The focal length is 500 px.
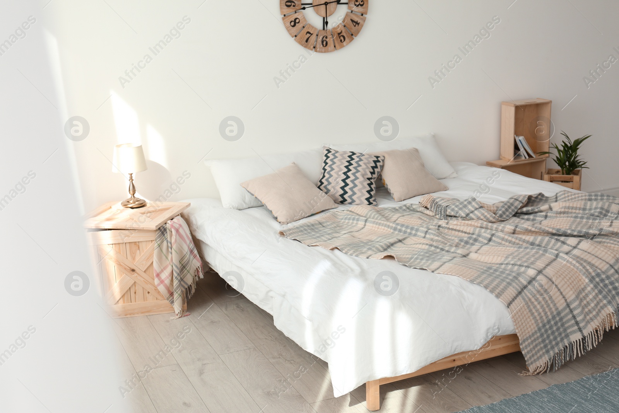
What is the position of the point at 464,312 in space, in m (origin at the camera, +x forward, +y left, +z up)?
(1.89, -0.58, -0.40)

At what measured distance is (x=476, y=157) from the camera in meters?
4.29

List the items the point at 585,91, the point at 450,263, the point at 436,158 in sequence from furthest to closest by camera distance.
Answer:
the point at 585,91 > the point at 436,158 > the point at 450,263

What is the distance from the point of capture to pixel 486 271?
2.07 m

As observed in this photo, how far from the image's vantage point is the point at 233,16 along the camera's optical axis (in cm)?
324

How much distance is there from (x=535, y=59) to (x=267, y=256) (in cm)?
322

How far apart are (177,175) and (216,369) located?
1474mm

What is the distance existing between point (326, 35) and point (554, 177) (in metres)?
2.18

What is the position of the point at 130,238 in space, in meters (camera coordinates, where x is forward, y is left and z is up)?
(2.71, 0.96, -0.17)

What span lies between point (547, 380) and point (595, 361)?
299mm

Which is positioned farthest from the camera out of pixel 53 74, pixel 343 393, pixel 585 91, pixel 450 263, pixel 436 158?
pixel 585 91

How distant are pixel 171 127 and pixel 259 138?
593mm

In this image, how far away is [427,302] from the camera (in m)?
1.87

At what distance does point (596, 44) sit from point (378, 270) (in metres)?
3.74

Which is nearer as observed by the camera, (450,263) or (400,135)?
(450,263)

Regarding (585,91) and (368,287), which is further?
(585,91)

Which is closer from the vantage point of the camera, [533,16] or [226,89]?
[226,89]

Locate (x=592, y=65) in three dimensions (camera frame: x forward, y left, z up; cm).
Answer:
(455, -256, 127)

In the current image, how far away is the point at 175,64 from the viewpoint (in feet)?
10.3

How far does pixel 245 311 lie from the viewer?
2.82 meters

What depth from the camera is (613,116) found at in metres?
4.74

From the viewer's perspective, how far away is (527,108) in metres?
4.33

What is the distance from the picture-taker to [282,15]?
11.0ft
